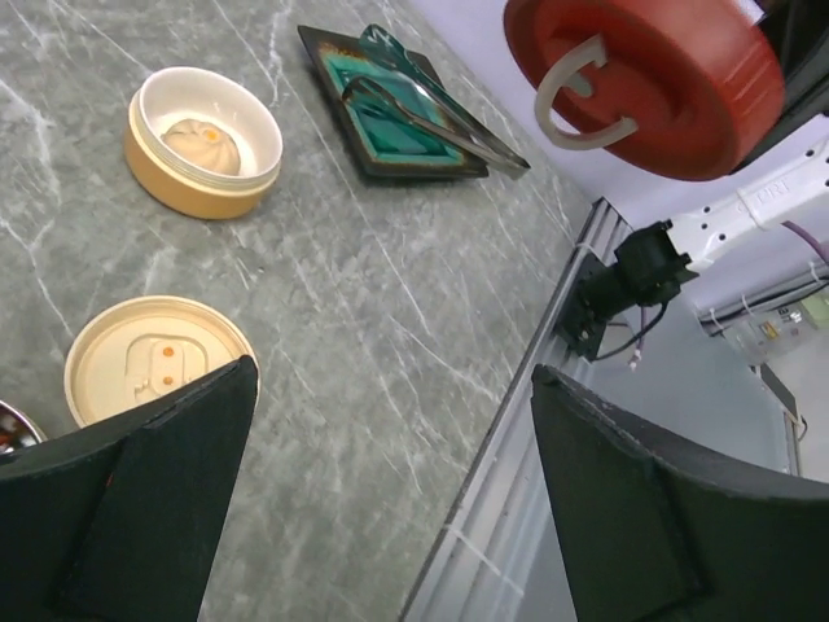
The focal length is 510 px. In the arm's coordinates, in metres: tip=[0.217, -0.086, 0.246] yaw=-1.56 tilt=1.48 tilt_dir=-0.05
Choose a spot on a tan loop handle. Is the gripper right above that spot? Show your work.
Tan loop handle: pixel (562, 74)
Where the gripper would land: (200, 515)
Offset right in the image: about 0.041 m
Offset up in the image: about 0.120 m
Image right, in the arm's axes = (cos(yaw), sin(yaw)) = (cos(-1.56), sin(-1.56)) = (0.011, -1.000)
Image up, in the arm's axes = (-sin(yaw), cos(yaw)) = (1.000, 0.011)
Move = offset right * image right + offset up * image up = 0.041 * (0.011, -1.000) + 0.120 * (1.000, 0.011) = (0.120, -0.040) m
Target = tip + move = (0.217, -0.086) + (0.120, -0.040) = (0.337, -0.126) m
Length of the move = sqrt(0.120^2 + (-0.040)^2) = 0.126 m
Lined up (within 0.02 m)? 0.126 >= 0.02, so no
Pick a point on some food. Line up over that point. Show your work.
Food: pixel (205, 145)
Where the gripper would land: (200, 515)
Offset right in the image: about -0.069 m
Offset up in the image: about 0.253 m
Image right, in the arm's axes = (cos(yaw), sin(yaw)) = (cos(-1.56), sin(-1.56)) = (0.011, -1.000)
Image up, in the arm's axes = (-sin(yaw), cos(yaw)) = (1.000, 0.011)
Move = offset right * image right + offset up * image up = -0.069 * (0.011, -1.000) + 0.253 * (1.000, 0.011) = (0.252, 0.072) m
Target = tip + move = (0.217, -0.086) + (0.252, 0.072) = (0.469, -0.014) m
Length of the move = sqrt(0.252^2 + 0.072^2) = 0.262 m
Lined up before moving (within 0.02 m)? 0.262 >= 0.02, so no
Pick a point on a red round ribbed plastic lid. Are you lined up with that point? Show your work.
Red round ribbed plastic lid: pixel (692, 71)
Where the gripper would land: (200, 515)
Offset right in the image: about 0.056 m
Offset up in the image: about 0.086 m
Image right, in the arm's axes = (cos(yaw), sin(yaw)) = (cos(-1.56), sin(-1.56)) = (0.011, -1.000)
Image up, in the arm's axes = (-sin(yaw), cos(yaw)) = (1.000, 0.011)
Move = offset right * image right + offset up * image up = 0.056 * (0.011, -1.000) + 0.086 * (1.000, 0.011) = (0.087, -0.055) m
Target = tip + move = (0.217, -0.086) + (0.087, -0.055) = (0.304, -0.141) m
Length of the move = sqrt(0.087^2 + (-0.055)^2) = 0.103 m
Lined up (within 0.02 m)? 0.103 >= 0.02, so no
